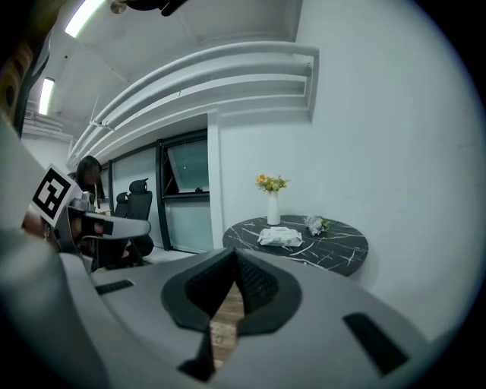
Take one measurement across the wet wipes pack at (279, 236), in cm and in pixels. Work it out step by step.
True size ~ 19.5 cm
Edge pixels: (259, 235), (302, 238)
Apparent size = sqrt((302 - 259)**2 + (238 - 235)**2) = 43 px
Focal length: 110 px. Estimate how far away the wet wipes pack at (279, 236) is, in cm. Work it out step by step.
Distance = focal length * true size / apparent size = 110 * 19.5 / 43 = 49.9 cm
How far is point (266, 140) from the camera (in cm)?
102.1
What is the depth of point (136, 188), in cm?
105.9
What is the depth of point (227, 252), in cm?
9.9
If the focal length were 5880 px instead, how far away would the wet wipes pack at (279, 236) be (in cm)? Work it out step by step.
Distance = focal length * true size / apparent size = 5880 * 19.5 / 43 = 2666.5 cm
